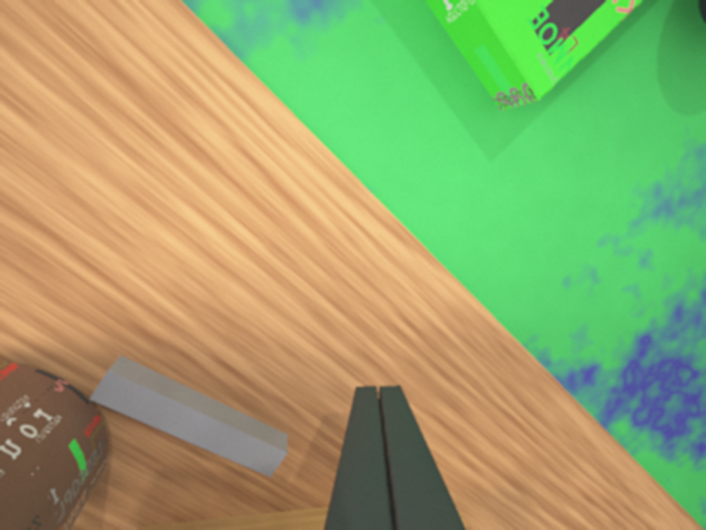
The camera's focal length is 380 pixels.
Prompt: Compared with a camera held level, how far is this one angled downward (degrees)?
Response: approximately 73 degrees

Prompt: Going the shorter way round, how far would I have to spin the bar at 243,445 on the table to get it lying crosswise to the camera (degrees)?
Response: approximately 35 degrees

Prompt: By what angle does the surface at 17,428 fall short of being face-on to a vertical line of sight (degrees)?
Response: approximately 90 degrees

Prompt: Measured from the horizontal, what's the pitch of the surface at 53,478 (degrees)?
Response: approximately 90 degrees

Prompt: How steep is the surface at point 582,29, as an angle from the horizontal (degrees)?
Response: approximately 0 degrees

